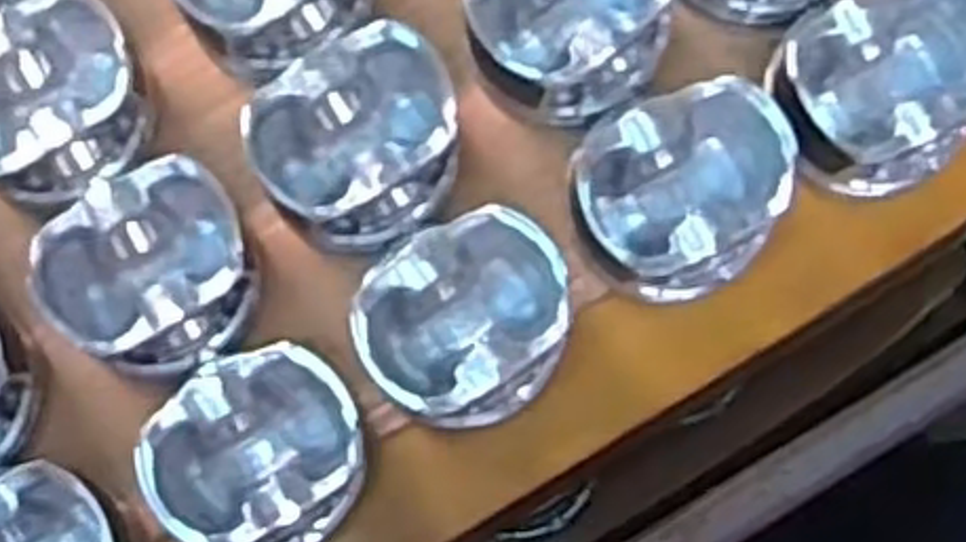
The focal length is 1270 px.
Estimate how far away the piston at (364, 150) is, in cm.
49.9
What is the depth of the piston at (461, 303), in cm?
49.1
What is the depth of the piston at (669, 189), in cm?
49.9
